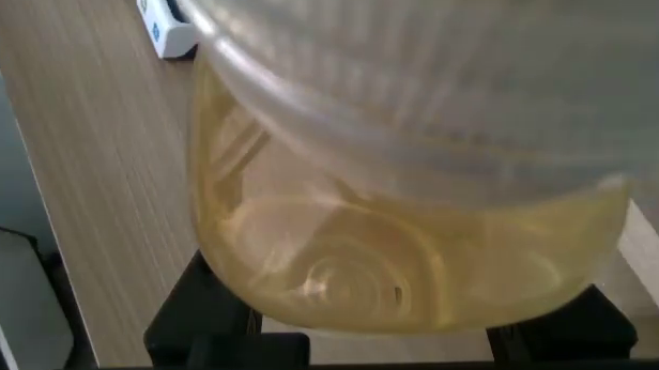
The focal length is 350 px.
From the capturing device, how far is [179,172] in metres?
0.39

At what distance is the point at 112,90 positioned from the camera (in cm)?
38.9

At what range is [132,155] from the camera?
37.2 cm

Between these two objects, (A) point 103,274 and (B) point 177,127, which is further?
(B) point 177,127

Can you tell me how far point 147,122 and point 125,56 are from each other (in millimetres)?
92

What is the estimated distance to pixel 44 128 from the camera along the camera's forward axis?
340mm

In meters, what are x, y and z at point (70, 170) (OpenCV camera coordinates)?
(-0.251, -0.014, 0.337)

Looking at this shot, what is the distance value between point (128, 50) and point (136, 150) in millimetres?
135

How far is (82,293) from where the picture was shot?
1.000 feet

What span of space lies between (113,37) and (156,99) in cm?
9.3

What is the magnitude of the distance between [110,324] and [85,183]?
136 mm

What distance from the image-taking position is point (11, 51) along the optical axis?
1.156 feet

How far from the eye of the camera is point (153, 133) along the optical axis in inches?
15.48

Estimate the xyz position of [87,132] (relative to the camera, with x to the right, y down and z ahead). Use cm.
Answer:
(-24.9, -5.5, 35.8)

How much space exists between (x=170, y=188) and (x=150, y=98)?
11.5 cm

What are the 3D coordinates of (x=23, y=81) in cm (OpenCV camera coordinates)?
(-30.6, -10.3, 34.7)

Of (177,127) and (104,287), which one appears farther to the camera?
(177,127)

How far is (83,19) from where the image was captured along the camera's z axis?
40.5 cm

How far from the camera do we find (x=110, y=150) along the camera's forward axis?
1.190 ft

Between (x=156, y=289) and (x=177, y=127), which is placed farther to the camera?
(x=177, y=127)

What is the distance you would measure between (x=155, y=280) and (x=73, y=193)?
0.11m
